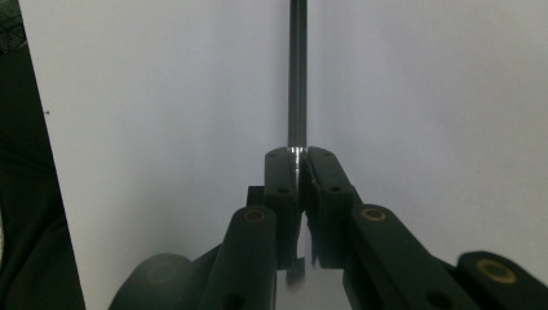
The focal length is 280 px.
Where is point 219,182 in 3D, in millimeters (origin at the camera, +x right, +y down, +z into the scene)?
(-27, 14, 139)

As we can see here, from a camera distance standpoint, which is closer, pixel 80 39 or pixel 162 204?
pixel 162 204

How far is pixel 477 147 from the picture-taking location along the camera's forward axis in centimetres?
12.6

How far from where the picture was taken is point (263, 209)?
7.2cm

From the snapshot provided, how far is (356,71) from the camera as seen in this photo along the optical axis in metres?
0.139

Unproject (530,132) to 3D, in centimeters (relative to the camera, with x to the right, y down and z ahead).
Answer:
(11.4, -1.0, 12.4)

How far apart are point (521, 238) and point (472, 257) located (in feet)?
0.290

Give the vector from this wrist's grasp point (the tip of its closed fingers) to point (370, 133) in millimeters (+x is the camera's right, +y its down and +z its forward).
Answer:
(37, -17, 21)

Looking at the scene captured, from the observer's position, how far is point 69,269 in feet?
0.738

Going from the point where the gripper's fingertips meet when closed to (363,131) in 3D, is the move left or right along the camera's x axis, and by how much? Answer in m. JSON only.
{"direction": "right", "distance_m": 0.034}

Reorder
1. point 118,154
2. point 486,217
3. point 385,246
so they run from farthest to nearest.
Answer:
point 118,154 > point 486,217 > point 385,246

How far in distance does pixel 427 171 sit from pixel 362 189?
3.0 centimetres

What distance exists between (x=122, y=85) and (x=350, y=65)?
12.4cm

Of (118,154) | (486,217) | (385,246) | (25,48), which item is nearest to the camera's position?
(385,246)

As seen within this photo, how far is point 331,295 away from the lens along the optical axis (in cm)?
10.4

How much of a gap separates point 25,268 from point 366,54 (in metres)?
0.296

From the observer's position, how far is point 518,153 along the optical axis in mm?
123

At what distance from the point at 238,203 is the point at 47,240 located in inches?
8.13

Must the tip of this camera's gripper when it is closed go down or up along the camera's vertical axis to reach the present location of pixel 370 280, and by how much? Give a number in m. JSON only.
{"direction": "down", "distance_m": 0.021}

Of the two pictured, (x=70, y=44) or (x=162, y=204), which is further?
(x=70, y=44)

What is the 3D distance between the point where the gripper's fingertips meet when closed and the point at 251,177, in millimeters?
32

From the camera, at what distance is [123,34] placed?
0.161 metres

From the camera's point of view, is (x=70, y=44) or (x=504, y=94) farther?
(x=70, y=44)

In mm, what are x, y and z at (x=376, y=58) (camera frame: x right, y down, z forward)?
(51, -48, 139)

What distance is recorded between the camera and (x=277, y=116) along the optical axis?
141 mm

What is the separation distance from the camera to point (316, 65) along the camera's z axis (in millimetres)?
143
